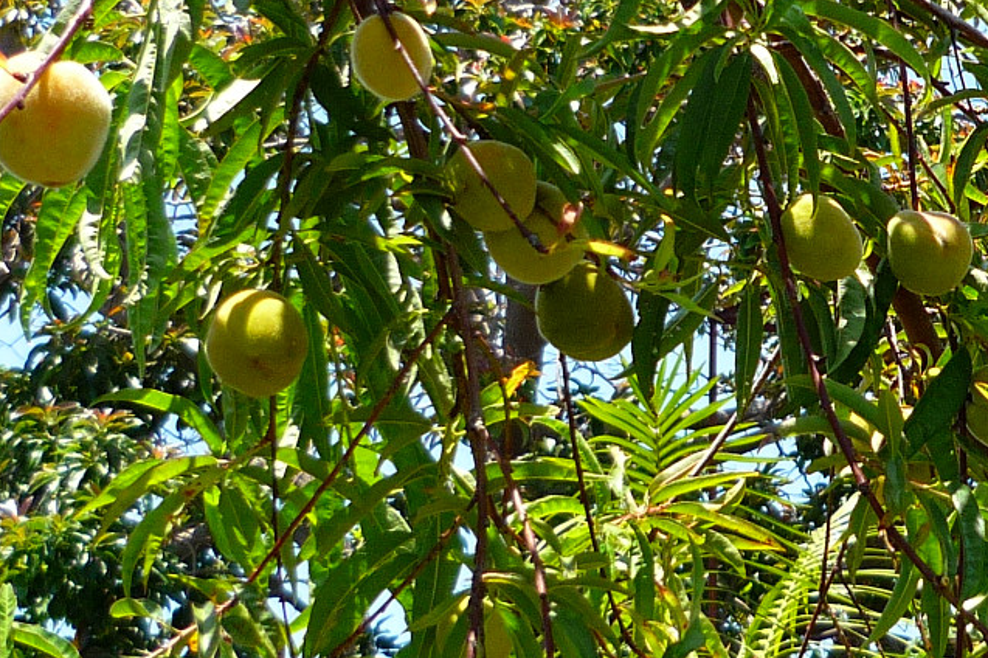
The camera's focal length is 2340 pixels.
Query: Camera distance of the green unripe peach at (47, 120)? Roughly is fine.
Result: 45 inches
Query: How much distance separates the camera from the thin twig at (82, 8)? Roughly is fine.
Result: 42 inches
